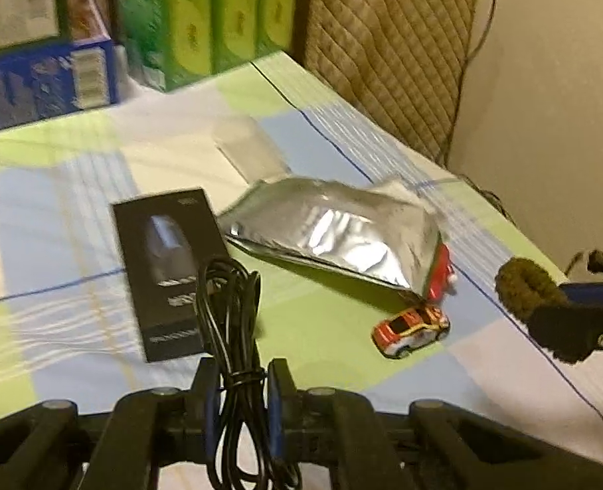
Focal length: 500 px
Q: Which is nearest the camera out of point <240, 303> and point <455, 123>?
A: point <240, 303>
Q: Give the depth of point <44, 335> relative to the camera. No need to be exact. Write numbers in words.
A: thirty-three centimetres
Q: What's the distance from my viewpoint to point <548, 359>? No need to be exact. Write numbers in words.
A: thirty-seven centimetres
Q: Work out how far point <396, 204> is from the camera's viewpoint. No need to be exact. Write numbers in words.
A: forty centimetres
Q: Tell me the distance from the viewpoint to point <363, 85>. No need to be exact. Write numbers in words.
A: eighty-nine centimetres
Q: Q: distance between point <240, 303> and point <39, 466>? No need to be exact. Write numbers in words.
A: ten centimetres
Q: If I'm looking through this camera, how far away is point <39, 466>? No need to be exact. Write numbers in words.
A: seven centimetres
